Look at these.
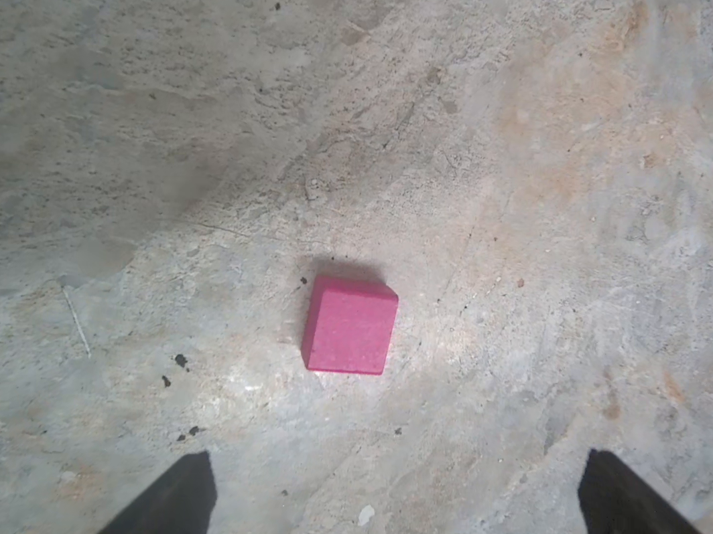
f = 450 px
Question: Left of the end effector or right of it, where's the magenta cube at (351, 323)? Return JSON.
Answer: {"estimate": "left"}

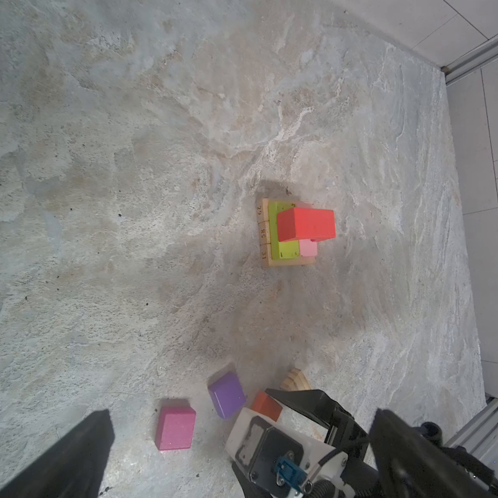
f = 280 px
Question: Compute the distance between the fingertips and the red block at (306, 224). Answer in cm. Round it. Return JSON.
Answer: {"estimate_cm": 23}

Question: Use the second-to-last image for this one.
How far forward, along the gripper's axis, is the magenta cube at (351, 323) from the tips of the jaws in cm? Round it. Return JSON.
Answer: {"estimate_cm": 7}

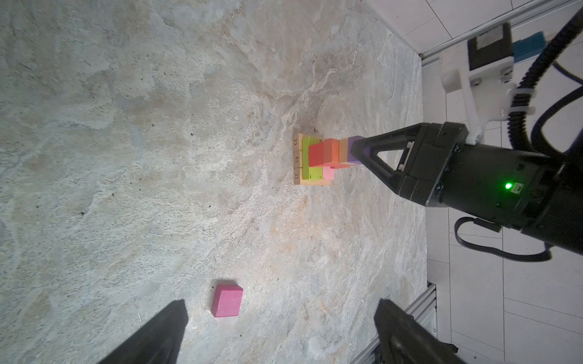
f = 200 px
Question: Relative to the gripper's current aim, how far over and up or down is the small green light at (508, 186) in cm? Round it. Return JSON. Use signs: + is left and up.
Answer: {"left_cm": -19, "up_cm": 2}

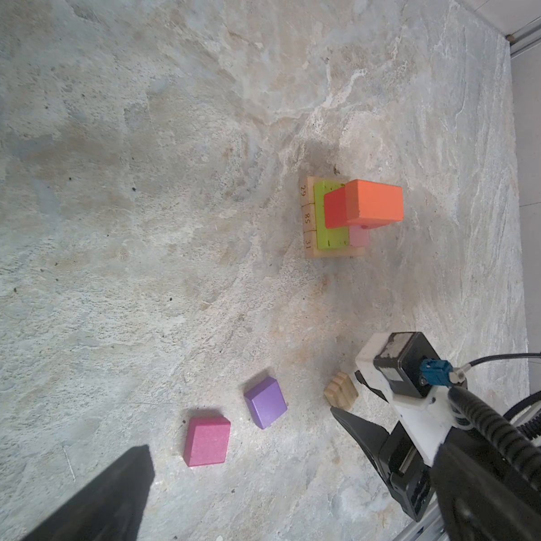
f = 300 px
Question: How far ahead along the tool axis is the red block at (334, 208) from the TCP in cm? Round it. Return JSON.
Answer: {"estimate_cm": 22}

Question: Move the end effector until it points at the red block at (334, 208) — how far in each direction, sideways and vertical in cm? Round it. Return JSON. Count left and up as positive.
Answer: {"left_cm": -4, "up_cm": 2}

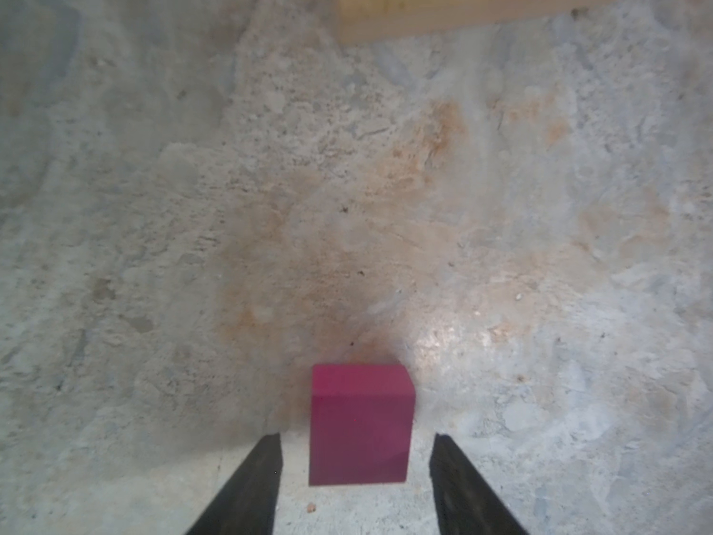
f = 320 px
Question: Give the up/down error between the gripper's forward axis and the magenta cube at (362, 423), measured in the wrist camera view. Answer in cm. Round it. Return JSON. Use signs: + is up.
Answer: {"up_cm": 1}

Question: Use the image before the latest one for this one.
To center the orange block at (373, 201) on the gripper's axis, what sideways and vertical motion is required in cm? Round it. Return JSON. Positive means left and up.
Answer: {"left_cm": -8, "up_cm": 3}

